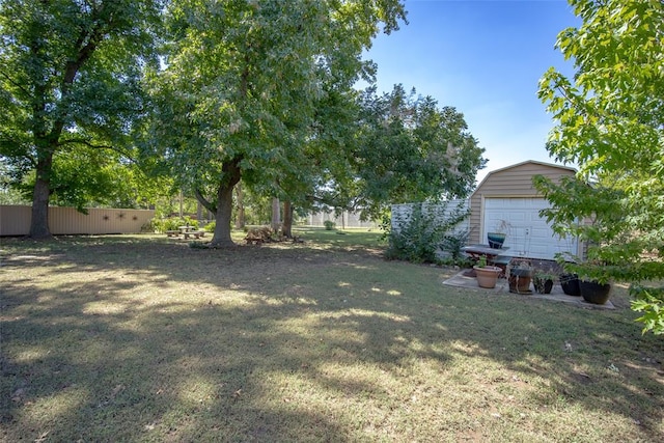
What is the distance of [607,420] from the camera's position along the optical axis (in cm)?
216

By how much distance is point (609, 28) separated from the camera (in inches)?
90.7

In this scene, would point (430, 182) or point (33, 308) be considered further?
point (430, 182)

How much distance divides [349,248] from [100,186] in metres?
11.2

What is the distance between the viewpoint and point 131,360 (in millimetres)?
2758

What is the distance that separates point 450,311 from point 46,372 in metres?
4.46

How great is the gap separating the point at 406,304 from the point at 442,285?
1.74 meters

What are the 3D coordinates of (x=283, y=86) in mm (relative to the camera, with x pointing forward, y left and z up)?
(8883, 1374, 3841)

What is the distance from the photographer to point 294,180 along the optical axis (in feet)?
35.9

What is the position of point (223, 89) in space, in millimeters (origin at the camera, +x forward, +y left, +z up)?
(8125, 2824, 3432)

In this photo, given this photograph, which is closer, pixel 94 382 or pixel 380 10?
pixel 94 382

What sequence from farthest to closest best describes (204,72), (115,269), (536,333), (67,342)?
(204,72), (115,269), (536,333), (67,342)

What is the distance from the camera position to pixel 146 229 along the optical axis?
19141mm

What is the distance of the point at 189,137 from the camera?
9.03 meters

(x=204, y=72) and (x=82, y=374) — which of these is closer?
(x=82, y=374)

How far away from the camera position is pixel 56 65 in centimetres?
1094

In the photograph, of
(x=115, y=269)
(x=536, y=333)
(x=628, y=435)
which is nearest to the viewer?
(x=628, y=435)

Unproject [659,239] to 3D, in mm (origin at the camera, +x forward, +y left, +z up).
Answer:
(2729, -2863, -154)

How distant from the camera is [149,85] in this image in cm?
943

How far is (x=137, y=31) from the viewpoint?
11.6m

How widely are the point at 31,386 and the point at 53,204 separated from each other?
17230mm

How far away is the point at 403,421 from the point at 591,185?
3.53 m

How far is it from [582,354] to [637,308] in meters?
1.94
